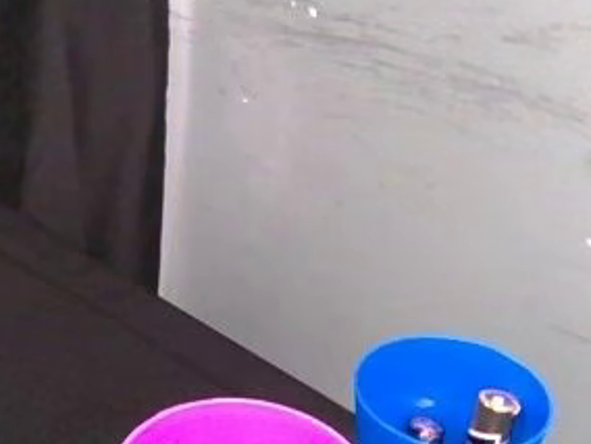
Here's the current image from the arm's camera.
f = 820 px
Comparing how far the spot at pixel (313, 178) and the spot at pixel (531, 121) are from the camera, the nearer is the spot at pixel (531, 121).
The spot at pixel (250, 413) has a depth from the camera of 16.2 cm.
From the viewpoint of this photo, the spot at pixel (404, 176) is 83.3 cm away.
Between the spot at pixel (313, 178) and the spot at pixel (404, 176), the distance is 11.7 cm.
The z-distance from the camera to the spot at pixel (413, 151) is 82.0 cm.
